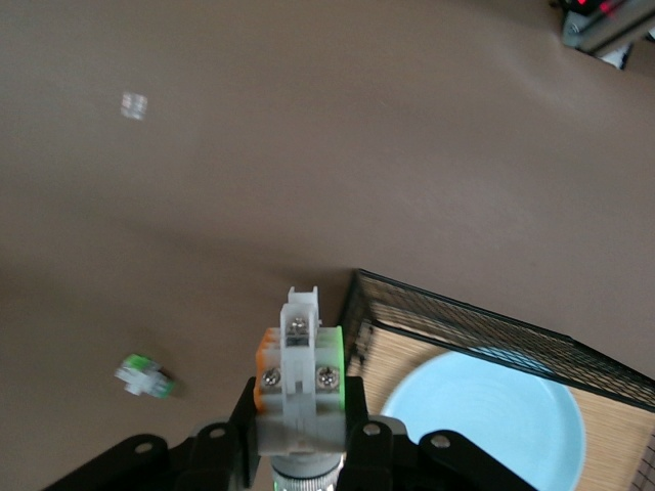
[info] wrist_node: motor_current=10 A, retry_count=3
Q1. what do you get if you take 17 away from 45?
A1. 45 minus 17 is 28.

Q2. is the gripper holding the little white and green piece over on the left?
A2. no, that piece is lying on the brownish surface away from the gripper.

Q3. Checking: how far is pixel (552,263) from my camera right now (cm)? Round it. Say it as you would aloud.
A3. Fifty centimetres.

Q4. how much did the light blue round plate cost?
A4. can't tell from the photo

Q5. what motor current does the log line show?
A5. the log line shows a motor current of 10 A.

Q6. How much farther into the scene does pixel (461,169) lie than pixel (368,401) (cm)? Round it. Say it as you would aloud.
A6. Thirteen centimetres.

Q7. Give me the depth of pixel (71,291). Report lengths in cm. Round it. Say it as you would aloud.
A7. Fifty-two centimetres.

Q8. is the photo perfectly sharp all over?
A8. no, it's a bit soft and blurry

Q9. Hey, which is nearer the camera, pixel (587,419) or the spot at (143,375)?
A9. Pixel (587,419).

